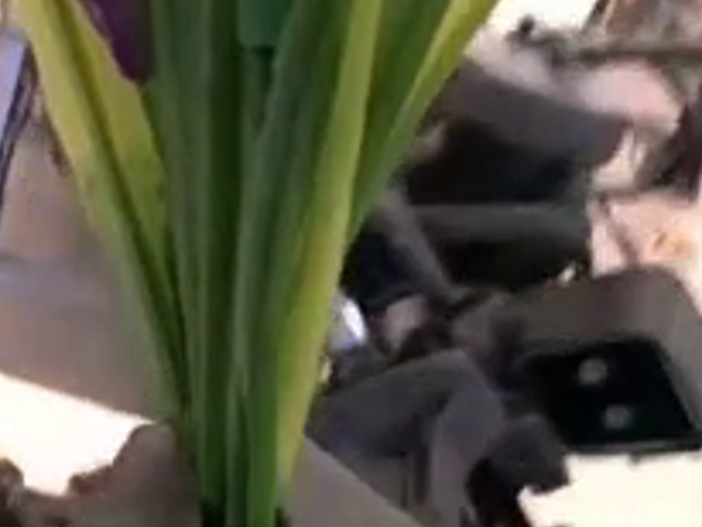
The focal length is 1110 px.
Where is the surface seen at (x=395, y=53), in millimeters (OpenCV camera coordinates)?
(3, -17, 93)

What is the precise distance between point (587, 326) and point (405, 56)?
0.825 ft

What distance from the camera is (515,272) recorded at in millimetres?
369

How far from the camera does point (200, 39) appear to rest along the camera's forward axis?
0.089 metres

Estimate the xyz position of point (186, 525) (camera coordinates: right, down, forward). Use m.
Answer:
(-0.012, 0.019, 0.081)

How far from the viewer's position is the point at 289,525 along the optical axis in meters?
0.083

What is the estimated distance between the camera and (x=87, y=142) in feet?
0.311

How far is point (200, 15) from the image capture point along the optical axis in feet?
0.292

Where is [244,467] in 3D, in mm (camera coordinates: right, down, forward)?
(-9, 17, 93)

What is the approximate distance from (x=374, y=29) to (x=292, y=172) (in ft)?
0.042

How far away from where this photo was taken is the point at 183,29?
0.089 metres

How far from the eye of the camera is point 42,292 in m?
2.098

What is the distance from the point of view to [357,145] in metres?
0.090

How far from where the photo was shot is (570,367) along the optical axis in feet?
1.110
